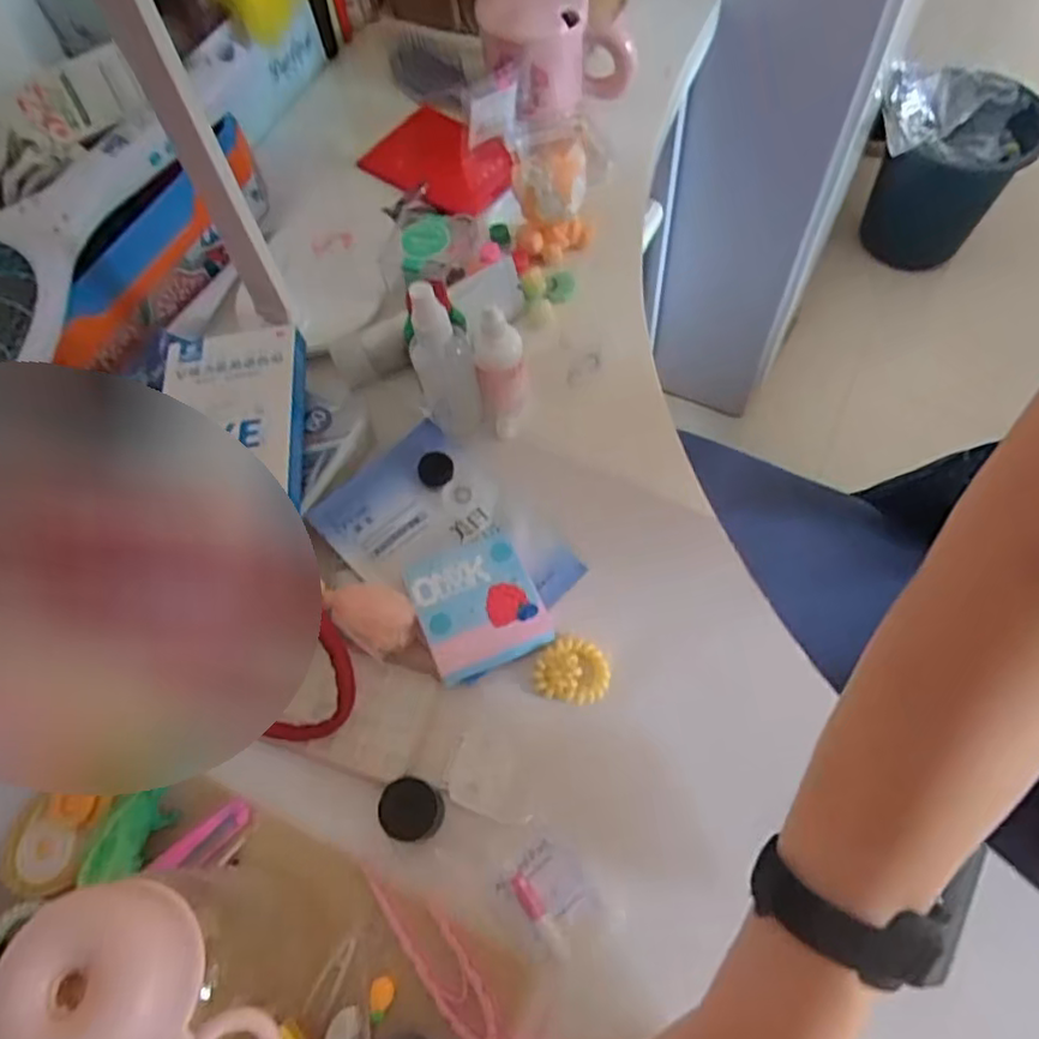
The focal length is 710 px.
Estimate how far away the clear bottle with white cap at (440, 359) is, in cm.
46.0
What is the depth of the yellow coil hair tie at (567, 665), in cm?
44.0
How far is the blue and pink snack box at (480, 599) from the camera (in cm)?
45.6
